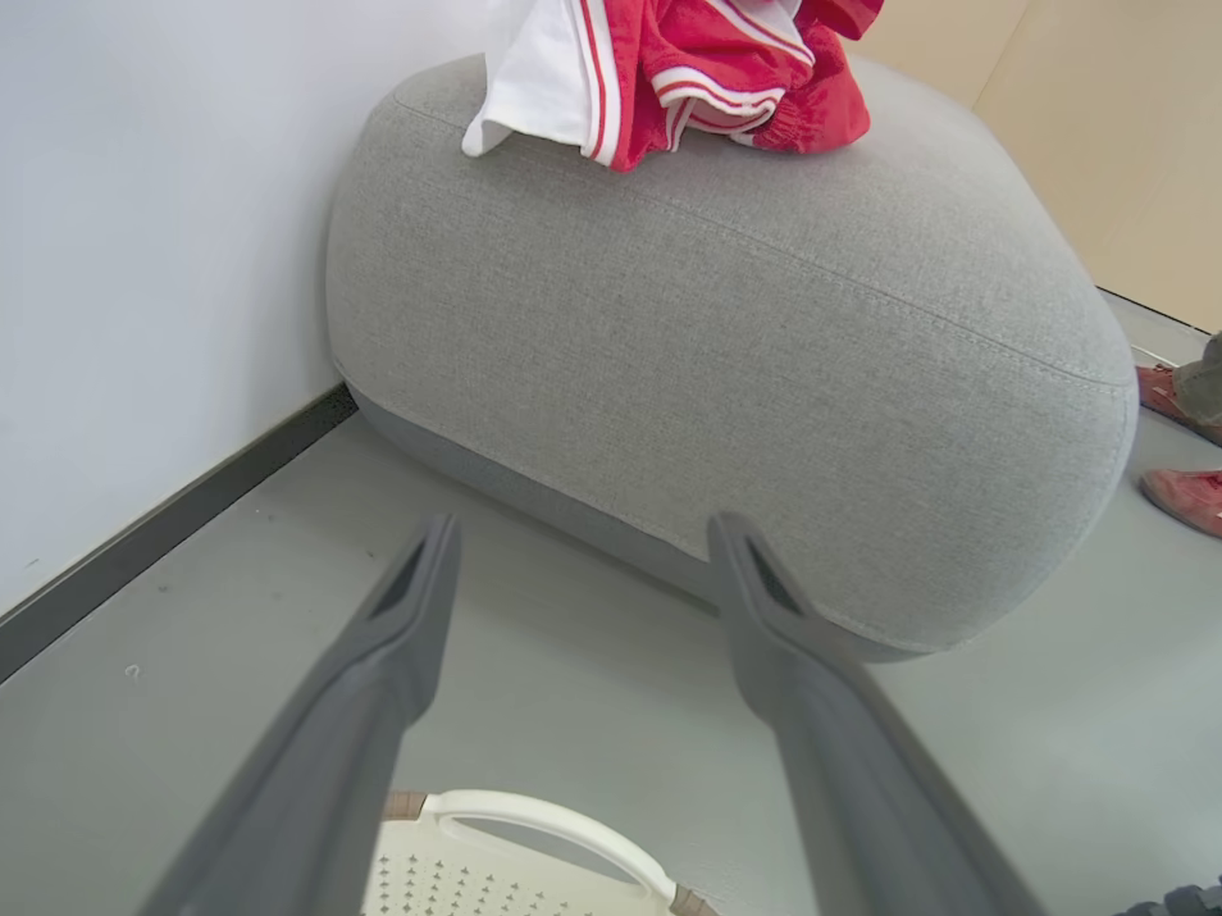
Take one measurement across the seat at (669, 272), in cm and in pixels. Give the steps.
Real span ≈ 51.6 cm
Edges: (365, 127), (1116, 487)
Span in pixels = √((1116 − 365)² + (487 − 127)²) = 833 px
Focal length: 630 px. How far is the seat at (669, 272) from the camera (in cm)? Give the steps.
Depth = focal length × real span ÷ span in pixels = 630 × 51.6 ÷ 833 = 39.0 cm
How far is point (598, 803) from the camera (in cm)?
41.0
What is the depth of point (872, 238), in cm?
35.5
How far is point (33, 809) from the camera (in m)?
0.321
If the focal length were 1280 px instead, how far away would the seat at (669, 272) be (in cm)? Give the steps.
Depth = focal length × real span ÷ span in pixels = 1280 × 51.6 ÷ 833 = 79.3 cm
